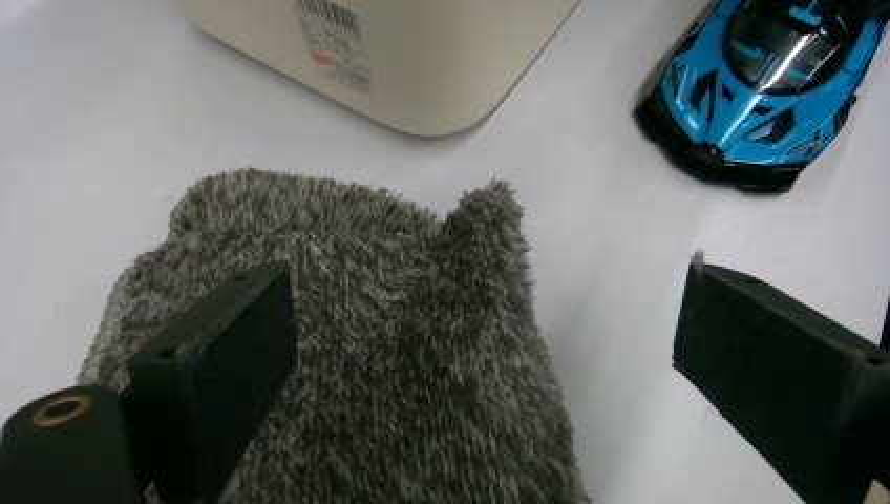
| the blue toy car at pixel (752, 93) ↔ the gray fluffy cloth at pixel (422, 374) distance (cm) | 16.6 |
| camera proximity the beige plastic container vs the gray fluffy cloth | gray fluffy cloth |
